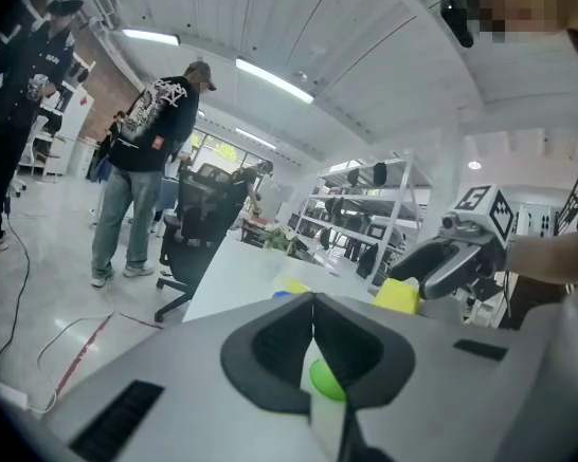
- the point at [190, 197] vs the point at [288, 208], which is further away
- The point at [288, 208]
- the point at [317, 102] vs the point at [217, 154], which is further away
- The point at [217, 154]
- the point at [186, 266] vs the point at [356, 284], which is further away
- The point at [186, 266]
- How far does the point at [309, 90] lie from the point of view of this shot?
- About 2.0 m
